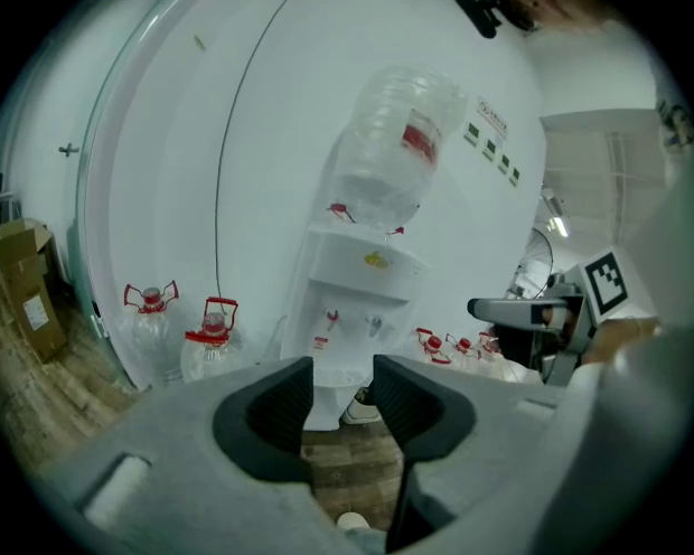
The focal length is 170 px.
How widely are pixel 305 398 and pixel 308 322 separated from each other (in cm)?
31.2

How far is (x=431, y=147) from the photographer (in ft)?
1.03

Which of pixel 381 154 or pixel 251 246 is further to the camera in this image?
pixel 251 246

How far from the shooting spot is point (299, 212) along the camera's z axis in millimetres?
530

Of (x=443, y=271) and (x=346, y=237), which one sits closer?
(x=346, y=237)

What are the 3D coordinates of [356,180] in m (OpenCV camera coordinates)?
(0.021, -0.214, 0.343)

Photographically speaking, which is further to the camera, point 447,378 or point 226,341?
point 226,341

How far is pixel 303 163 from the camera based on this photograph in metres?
0.47

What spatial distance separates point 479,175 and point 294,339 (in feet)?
3.27

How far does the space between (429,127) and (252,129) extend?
1.709 feet

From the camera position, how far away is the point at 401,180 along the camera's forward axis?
1.078 ft

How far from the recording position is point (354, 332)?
1.473 ft

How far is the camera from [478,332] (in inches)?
39.47

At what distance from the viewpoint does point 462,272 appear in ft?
2.51

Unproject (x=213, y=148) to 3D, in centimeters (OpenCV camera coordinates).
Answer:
(-44.1, -42.6, 38.5)

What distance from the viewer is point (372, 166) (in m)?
0.32

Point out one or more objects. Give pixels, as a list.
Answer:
- clear bottle (397, 149)

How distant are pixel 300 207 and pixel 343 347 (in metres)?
0.46
